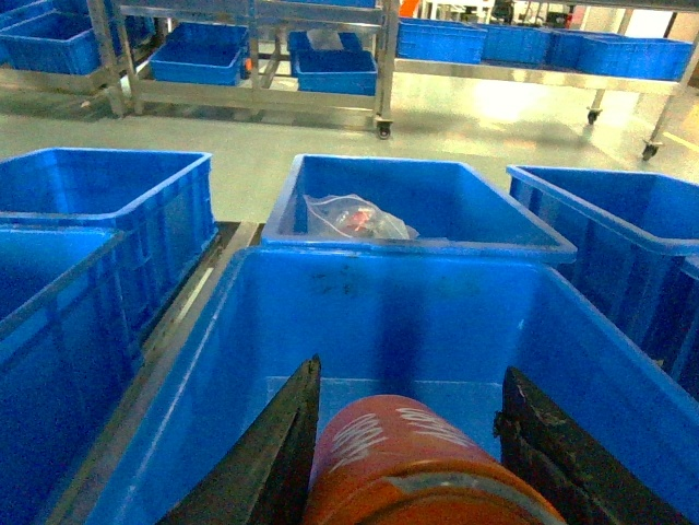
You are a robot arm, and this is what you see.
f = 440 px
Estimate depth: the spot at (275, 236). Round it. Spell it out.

eighteen inches

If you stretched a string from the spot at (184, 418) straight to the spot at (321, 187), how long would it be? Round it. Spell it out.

twenty-six inches

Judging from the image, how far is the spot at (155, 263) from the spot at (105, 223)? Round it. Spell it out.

five inches

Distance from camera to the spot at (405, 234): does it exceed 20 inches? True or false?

true

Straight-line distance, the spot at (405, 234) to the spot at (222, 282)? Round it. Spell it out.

nineteen inches

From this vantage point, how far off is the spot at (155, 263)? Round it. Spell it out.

twenty-four inches

